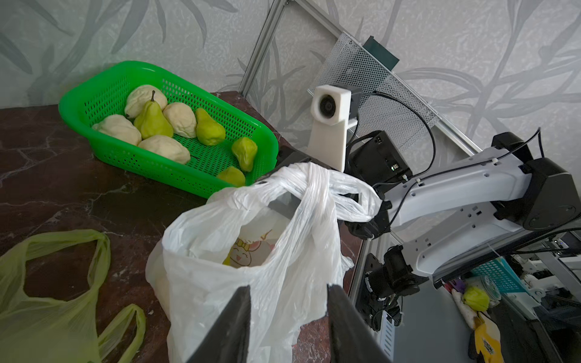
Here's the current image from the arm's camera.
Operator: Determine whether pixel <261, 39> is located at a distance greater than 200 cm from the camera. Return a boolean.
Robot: false
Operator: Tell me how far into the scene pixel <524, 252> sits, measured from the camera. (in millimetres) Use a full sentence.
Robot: The distance from the camera to pixel <524, 252> is 595 mm.
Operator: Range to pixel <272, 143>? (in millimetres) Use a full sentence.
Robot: Relative to the camera, pixel <272, 143> sits at a depth of 556 mm.
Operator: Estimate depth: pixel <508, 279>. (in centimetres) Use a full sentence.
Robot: Pixel <508, 279> appears at a camera distance of 78.3 cm.
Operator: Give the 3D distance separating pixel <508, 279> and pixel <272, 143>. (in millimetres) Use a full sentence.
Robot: Going straight from pixel <508, 279> to pixel <272, 143> covers 1023 mm.
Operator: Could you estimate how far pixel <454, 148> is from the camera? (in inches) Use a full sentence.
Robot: Pixel <454, 148> lies at roughly 24.8 in from the camera.
